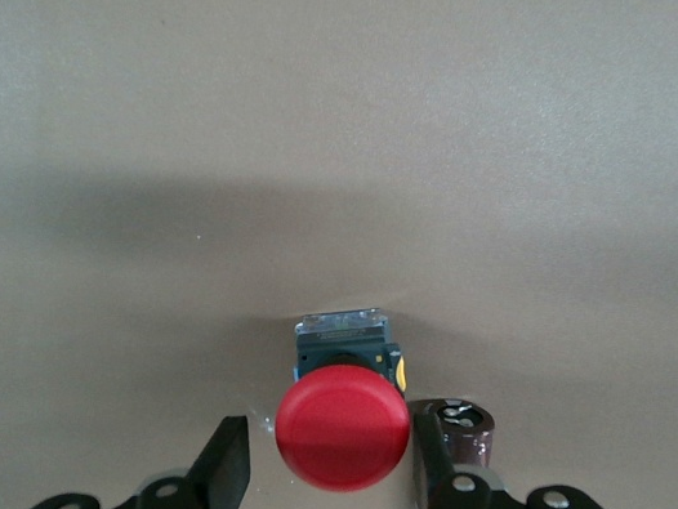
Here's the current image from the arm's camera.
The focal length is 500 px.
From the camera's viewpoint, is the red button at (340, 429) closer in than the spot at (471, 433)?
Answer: yes
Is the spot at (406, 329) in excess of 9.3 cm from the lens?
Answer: yes
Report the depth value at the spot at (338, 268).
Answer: approx. 20.8 cm
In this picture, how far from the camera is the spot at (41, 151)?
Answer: approx. 20.3 cm
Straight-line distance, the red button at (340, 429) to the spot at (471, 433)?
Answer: approx. 8.0 cm
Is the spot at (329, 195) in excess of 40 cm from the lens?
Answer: no
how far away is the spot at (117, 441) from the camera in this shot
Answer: approx. 22.3 cm
